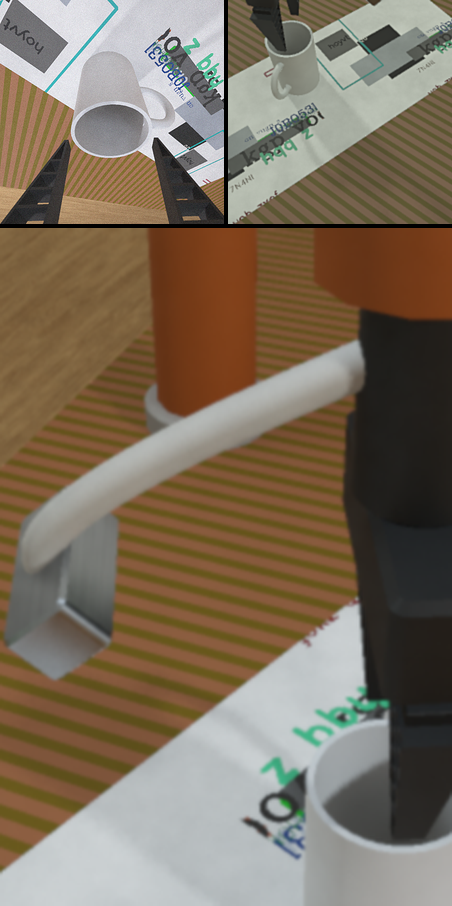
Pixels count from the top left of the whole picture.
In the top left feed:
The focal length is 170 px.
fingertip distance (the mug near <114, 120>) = 2.7 in
